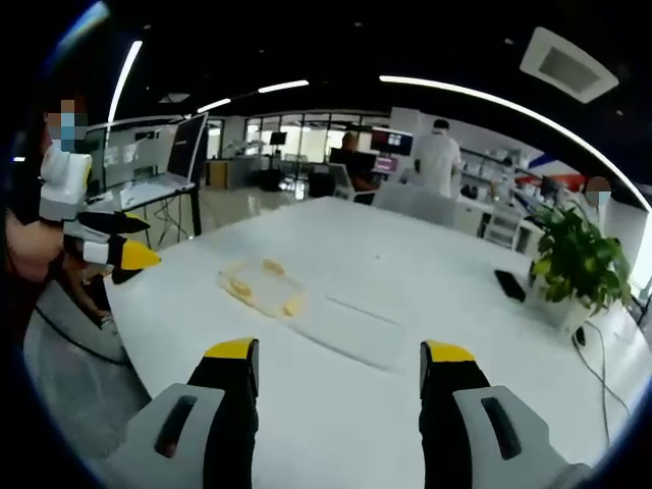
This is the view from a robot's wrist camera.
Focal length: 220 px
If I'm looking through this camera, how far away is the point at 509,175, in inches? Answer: Roughly 128.0in.
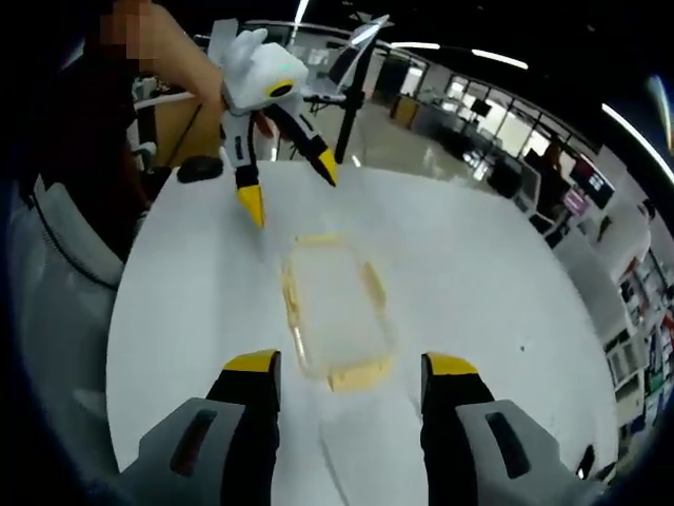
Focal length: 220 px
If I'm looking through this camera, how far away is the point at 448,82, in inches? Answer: Roughly 148.4in.
